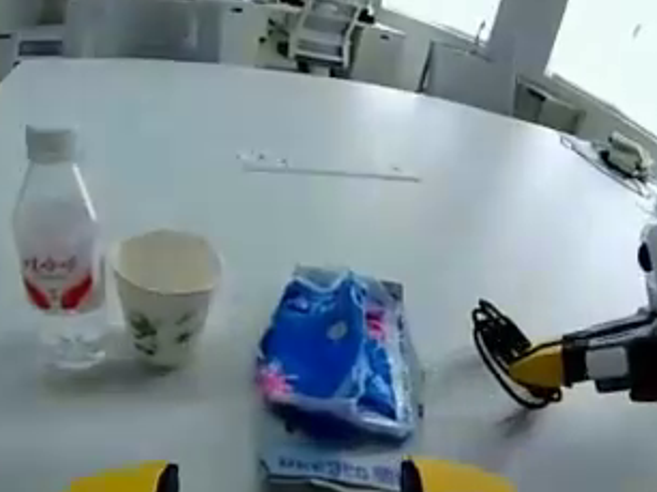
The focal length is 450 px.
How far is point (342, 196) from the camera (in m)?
0.591
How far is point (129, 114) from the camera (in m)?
0.677
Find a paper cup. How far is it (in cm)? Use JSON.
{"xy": [164, 269], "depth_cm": 29.8}
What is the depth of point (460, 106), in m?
1.298
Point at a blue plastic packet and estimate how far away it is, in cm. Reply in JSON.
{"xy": [336, 355], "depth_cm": 31.9}
